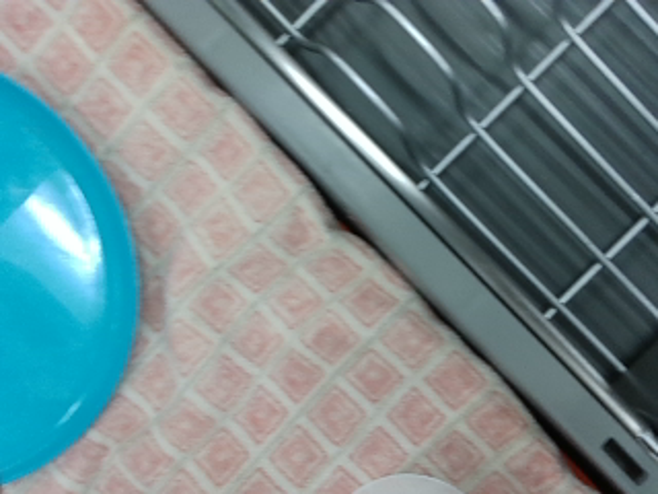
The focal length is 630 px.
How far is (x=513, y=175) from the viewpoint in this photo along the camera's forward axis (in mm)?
309

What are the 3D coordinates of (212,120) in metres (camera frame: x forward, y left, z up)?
(0.241, 0.049, 0.048)

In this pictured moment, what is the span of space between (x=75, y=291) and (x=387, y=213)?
0.13 metres

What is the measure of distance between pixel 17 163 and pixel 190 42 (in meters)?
0.08

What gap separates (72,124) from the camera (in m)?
0.25

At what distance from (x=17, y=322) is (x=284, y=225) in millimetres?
113

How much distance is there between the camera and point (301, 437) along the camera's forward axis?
25.2cm

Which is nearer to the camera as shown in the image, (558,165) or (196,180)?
(196,180)

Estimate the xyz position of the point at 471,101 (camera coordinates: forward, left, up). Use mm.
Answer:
(308, -65, 70)

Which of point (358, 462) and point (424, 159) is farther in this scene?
point (424, 159)

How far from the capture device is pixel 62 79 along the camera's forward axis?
0.805ft

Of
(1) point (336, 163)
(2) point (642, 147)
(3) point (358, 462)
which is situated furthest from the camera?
(2) point (642, 147)

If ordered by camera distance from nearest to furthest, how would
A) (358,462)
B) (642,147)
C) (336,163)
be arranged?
1. (336,163)
2. (358,462)
3. (642,147)

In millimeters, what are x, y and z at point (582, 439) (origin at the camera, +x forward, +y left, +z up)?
(228, -87, -70)

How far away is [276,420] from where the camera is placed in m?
0.26

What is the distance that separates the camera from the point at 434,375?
0.25 meters

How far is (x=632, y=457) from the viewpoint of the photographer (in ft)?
0.75

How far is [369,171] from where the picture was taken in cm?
22.5

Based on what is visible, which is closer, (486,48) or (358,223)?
(358,223)

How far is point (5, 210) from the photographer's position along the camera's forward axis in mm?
247

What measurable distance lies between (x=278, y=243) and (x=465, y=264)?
0.07 m

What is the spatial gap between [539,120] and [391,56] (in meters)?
0.08
